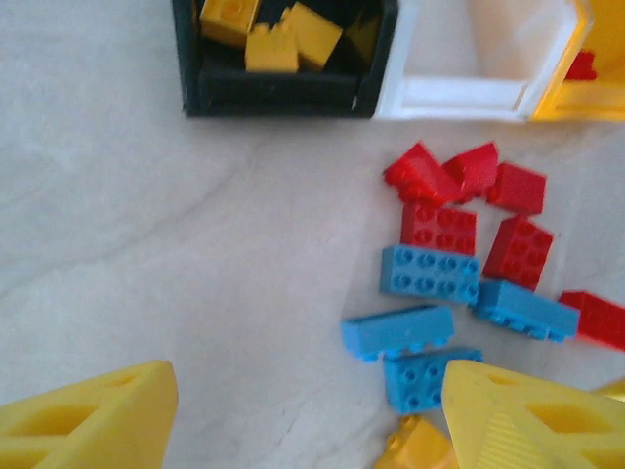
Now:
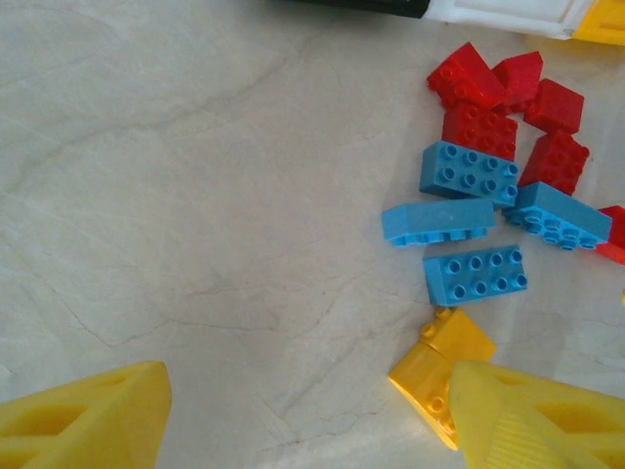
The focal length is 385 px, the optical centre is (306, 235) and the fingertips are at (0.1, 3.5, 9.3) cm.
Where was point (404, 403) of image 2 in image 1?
out of view
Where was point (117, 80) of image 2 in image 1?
[62, 214]
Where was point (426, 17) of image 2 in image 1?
[375, 118]
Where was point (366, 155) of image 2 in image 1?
[323, 262]
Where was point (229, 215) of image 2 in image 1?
[183, 341]
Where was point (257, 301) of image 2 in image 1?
[215, 428]
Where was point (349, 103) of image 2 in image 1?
[302, 208]
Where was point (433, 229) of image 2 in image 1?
[389, 346]
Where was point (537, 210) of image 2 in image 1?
[500, 310]
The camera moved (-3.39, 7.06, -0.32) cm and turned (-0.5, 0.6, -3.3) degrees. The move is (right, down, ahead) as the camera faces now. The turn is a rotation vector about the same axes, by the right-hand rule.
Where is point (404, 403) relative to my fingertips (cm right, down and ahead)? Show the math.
In image 1: out of view, so can't triangulate
Depth by eye ≈ 24.5 cm
Right of the camera = (x − centre x) × depth ÷ focal length = (404 − 306) × 24.5 ÷ 385 = 6.2 cm
Down from the camera = (y − centre y) × depth ÷ focal length = (403 − 235) × 24.5 ÷ 385 = 10.7 cm
From the fingertips = (right, down, depth) − fingertips = (6.2, 10.7, 24.5) − (0.1, 3.5, 9.3) = (6.1, 7.2, 15.2) cm
Between the fingers? no
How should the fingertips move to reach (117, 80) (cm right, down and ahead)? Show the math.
In image 1: (62, 214)
Lens distortion: small
Without the rotation = (62, 214) rotated by (0.5, -0.6, 3.3) degrees = (58, 196)
Parallax in y = 196 − 80 = 116 px
Pixels from centre = 196 − 235 = -39 px
Depth = (focal length × move down − pixels from centre × move ahead) ÷ parallax = (385 × 7.06 − (-39) × (-0.32)) ÷ 116 = (2718.1 − 12.48) ÷ 116 = 2705.62 ÷ 116 = 23.3 cm
Right of the camera ≈ -11.7 cm
Down from the camera ≈ -9.6 cm
From the fingertips = (right, down, depth) − fingertips = (-11.7, -9.6, 23.3) − (0.1, 3.5, 9.3) = (-11.8, -13.1, 14.0) cm
Between the fingers? no
